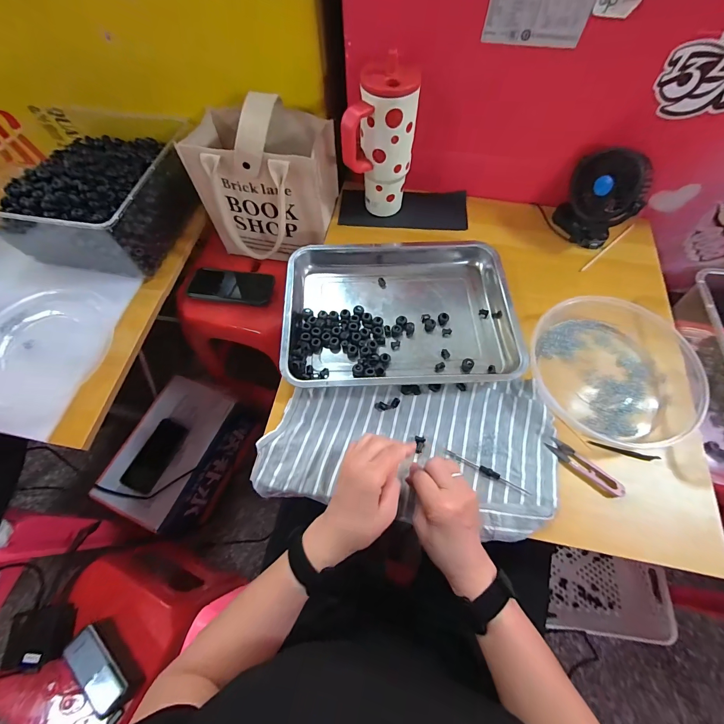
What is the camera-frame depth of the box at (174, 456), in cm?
86.8
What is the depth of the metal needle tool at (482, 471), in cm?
44.1
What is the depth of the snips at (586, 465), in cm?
44.6
